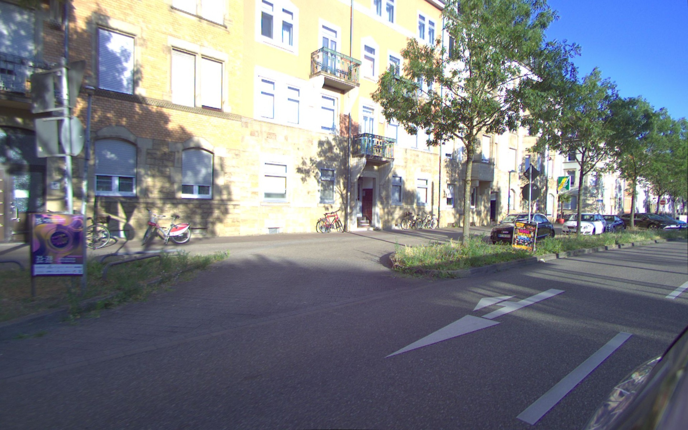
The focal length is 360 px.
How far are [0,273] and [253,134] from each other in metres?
10.4

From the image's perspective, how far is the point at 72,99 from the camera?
540cm

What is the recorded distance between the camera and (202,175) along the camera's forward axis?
14.6 m

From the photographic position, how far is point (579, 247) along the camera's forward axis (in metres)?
13.2

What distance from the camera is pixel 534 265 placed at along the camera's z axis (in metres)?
9.69

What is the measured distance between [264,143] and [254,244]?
5561 millimetres

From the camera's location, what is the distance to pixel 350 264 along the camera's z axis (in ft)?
30.3

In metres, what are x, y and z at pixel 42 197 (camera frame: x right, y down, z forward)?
(-9.43, -0.39, 11.28)

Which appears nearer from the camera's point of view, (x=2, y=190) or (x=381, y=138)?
(x=2, y=190)

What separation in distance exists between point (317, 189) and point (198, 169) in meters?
6.04

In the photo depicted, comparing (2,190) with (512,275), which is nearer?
(512,275)

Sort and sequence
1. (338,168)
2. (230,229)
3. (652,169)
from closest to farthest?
1. (230,229)
2. (338,168)
3. (652,169)

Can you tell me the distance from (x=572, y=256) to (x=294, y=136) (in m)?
12.3

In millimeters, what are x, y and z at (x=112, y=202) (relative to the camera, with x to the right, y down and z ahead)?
(-7855, -283, 12317)

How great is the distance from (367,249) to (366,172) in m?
8.91

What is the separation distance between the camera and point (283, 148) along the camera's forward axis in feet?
55.2

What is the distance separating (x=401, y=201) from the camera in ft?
74.2

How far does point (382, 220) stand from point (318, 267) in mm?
13247

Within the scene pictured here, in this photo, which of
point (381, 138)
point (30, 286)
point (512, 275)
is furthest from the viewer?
point (381, 138)

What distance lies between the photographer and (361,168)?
19381 mm

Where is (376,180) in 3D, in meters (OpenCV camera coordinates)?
(2.22, -1.76, 21.14)

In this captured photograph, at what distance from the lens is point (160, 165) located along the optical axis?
13.4 meters
